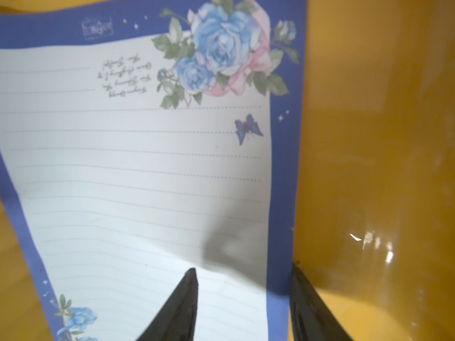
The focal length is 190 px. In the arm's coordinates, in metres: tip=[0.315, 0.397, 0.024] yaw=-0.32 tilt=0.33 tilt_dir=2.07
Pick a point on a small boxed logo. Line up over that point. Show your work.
Small boxed logo: at (97, 26)
Where the gripper would land: (244, 273)
Gap right in the picture ≈ -0.062 m
Gap up in the picture ≈ 0.107 m
Picture right, in the arm's axes = (cos(yaw), sin(yaw)) = (cos(-0.32), sin(-0.32)) = (0.949, -0.315)
Picture up, in the arm's axes = (-sin(yaw), cos(yaw)) = (0.315, 0.949)
Move = gap right × picture right + gap up × picture up = -0.062 × (0.949, -0.315) + 0.107 × (0.315, 0.949) = (-0.025, 0.121) m
Target = tip + move = (0.315, 0.397) + (-0.025, 0.121) = (0.290, 0.518) m
Length of the move = √((-0.025)² + 0.121²) = 0.124 m
Lined up before moving (within 0.02 m)? 0.124 ≥ 0.02, so no
